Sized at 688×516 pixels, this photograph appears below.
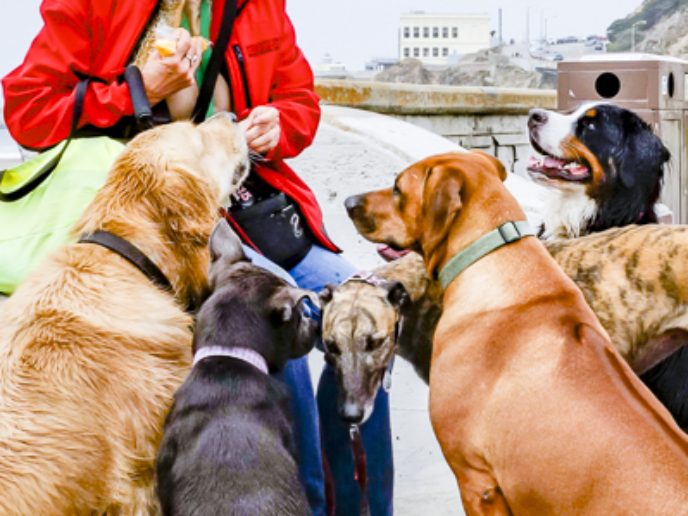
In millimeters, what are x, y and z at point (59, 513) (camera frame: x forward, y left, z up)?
(2816, 686, -616)

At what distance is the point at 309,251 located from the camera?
3864mm

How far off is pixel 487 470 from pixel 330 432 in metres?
1.05

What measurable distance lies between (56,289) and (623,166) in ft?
7.26

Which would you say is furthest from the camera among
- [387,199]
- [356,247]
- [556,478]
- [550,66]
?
[550,66]

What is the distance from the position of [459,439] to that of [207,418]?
673 millimetres

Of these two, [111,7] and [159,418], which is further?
[111,7]

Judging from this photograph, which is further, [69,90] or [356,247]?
[356,247]

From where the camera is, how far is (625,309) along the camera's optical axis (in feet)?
11.8

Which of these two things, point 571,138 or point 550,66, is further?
point 550,66

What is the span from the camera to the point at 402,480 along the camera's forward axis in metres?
4.96

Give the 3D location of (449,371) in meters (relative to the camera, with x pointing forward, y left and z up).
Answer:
(3.08, -0.28, -0.30)

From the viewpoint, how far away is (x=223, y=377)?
9.41 feet

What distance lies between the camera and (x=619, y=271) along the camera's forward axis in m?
3.62

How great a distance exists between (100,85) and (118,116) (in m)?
0.13

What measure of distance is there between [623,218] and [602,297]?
778 millimetres

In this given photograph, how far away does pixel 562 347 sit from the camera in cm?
297

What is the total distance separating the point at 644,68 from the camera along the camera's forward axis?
5.70 meters

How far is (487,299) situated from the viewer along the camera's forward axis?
315cm

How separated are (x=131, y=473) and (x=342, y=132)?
9.80ft

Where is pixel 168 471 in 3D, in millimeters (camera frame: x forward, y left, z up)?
(2800, 421, -513)

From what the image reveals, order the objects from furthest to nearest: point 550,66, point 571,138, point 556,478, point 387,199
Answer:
point 550,66 → point 571,138 → point 387,199 → point 556,478

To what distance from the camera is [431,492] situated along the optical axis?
4.86 metres
